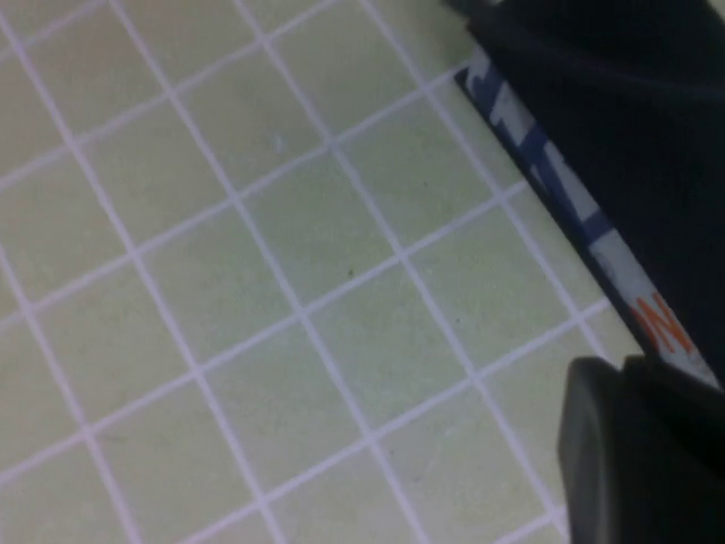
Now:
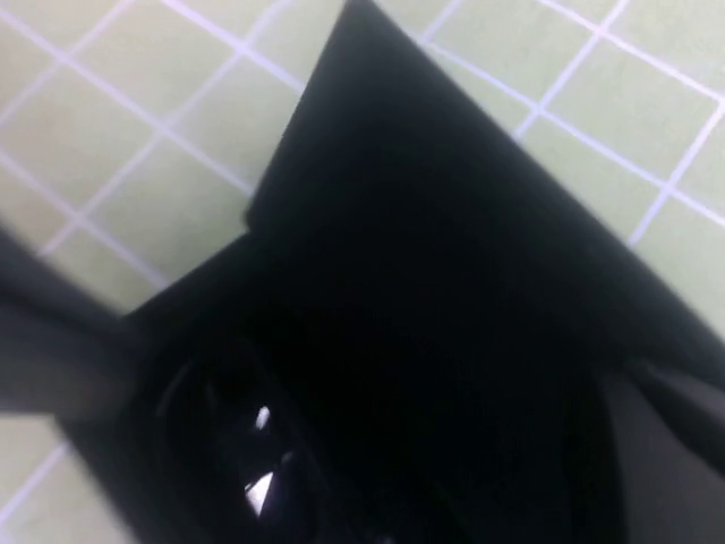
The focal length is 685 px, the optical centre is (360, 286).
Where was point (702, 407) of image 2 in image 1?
on the gripper
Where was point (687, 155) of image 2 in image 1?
out of view
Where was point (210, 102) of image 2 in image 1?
out of view
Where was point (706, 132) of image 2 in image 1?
out of view
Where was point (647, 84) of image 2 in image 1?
out of view
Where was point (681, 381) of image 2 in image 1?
on the gripper
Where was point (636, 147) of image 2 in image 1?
out of view
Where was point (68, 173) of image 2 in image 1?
out of view
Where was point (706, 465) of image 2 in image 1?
on the gripper
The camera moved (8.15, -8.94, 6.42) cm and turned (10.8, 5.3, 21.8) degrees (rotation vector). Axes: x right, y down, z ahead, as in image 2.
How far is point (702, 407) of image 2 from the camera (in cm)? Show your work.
In image 1: it moves with the camera, so can't triangulate
Depth by eye ≈ 9.3 cm
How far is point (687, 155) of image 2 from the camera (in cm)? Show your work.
In image 1: out of view, so can't triangulate
Depth by eye ≈ 22.2 cm
